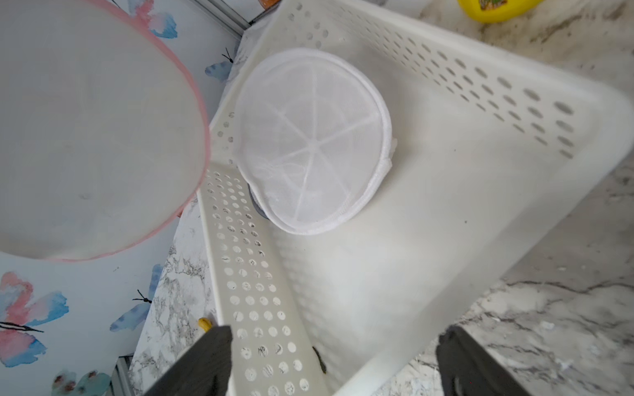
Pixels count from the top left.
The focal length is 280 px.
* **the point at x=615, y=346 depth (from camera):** 13 cm.
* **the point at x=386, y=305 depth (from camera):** 22 cm.
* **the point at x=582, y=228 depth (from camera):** 15 cm.
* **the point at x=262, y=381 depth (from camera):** 21 cm.
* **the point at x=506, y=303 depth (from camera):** 17 cm.
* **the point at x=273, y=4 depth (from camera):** 60 cm.
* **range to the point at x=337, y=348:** 24 cm.
